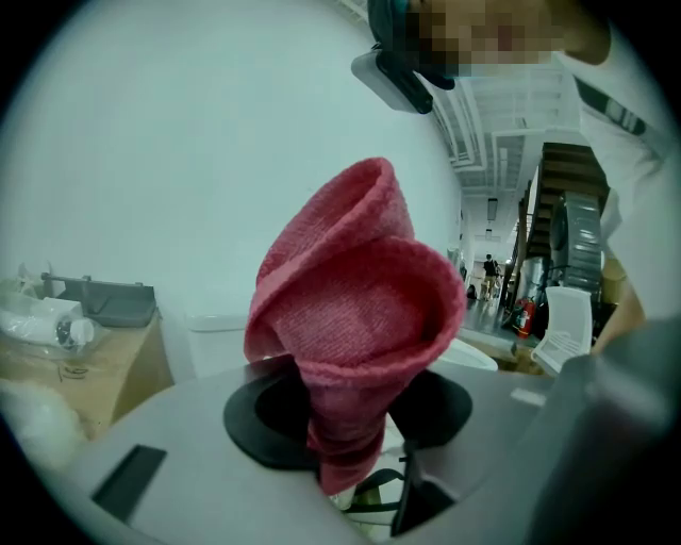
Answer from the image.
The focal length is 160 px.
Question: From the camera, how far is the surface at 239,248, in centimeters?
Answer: 40.1

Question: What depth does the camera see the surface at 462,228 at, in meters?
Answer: 2.641

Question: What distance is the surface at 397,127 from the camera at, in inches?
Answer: 32.7

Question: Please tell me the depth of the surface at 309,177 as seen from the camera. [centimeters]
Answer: 50.9

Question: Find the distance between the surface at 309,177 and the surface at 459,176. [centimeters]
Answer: 304.9

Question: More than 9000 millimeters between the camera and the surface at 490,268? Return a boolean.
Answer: false

